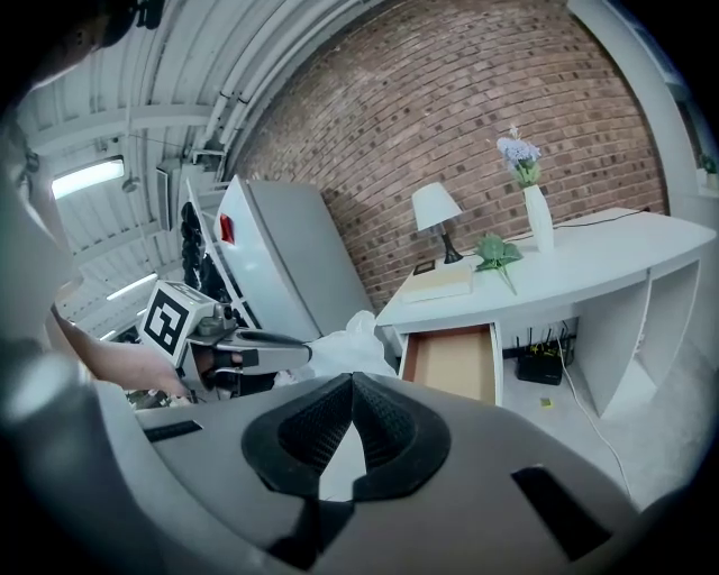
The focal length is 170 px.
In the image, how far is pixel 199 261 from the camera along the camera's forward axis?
1.127m

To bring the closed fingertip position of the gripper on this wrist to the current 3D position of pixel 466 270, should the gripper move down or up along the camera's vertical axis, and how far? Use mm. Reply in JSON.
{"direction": "up", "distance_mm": 105}

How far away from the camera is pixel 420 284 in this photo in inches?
21.60

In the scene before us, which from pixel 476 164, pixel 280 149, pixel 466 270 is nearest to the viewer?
pixel 466 270

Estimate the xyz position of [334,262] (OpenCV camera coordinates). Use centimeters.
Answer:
(-13.6, -14.8, 99.7)

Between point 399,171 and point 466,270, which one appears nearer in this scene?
point 466,270

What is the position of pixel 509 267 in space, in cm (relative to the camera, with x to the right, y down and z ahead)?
(48.0, -6.0, 42.7)

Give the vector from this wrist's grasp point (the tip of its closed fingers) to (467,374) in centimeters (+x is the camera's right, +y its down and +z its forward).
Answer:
(37.0, 23.5, 35.5)

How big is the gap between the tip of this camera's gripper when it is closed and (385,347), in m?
1.206

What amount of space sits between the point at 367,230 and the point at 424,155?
0.551 metres

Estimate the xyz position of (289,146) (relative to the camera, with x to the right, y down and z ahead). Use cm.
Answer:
(-53.8, -111.7, 106.6)

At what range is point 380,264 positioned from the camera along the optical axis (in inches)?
44.29

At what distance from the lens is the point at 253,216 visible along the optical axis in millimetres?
635

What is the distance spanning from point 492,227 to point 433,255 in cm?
35.8

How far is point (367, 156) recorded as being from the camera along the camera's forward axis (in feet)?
2.838

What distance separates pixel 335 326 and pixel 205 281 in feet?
2.951

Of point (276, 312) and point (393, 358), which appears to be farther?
point (393, 358)

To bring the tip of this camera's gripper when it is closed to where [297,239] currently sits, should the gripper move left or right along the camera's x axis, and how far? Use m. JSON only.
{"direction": "left", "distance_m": 0.294}

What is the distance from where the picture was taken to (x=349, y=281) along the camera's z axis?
42.49 inches

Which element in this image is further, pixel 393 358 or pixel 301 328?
pixel 393 358

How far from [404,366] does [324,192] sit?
117.0cm

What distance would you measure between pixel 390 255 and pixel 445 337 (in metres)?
0.623

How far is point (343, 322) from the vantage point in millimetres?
936

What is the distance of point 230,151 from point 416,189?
6.530 ft

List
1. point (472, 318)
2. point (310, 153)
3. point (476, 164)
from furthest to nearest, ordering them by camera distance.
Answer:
point (310, 153), point (476, 164), point (472, 318)

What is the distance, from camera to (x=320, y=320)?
2.669ft

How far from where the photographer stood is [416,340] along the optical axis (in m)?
0.648
